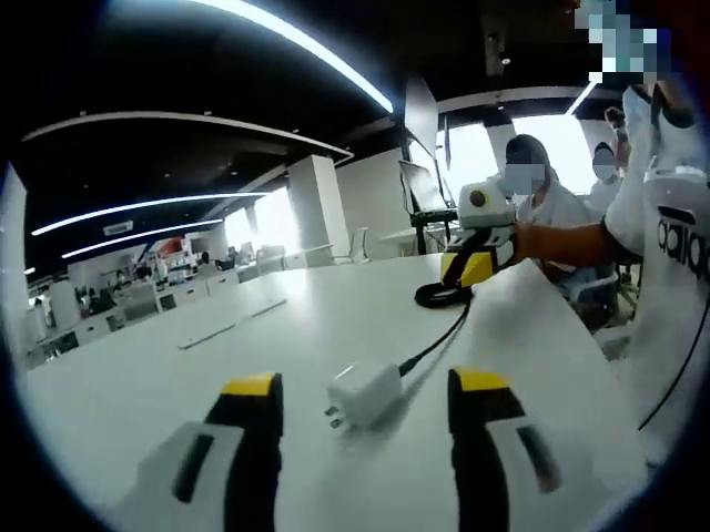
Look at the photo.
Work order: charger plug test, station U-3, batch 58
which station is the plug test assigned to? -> Station U-3
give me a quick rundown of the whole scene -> A gripper with yellow-tipped black fingers is over a white tabletop, with a white charger and black cable between the fingers. On the right, someone in a white adidas shirt is holding another yellow and white device, with more people sitting behind. The rest is an open office with a dark ceiling, strip lights and bright windows.
Which sits in front relative to the camera, the white table at column 277, row 331 or the white square charger adapter at column 363, row 397? -> The white square charger adapter
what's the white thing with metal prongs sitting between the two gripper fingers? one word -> Charger
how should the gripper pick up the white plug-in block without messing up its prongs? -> Grip the body sides, avoid the prongs
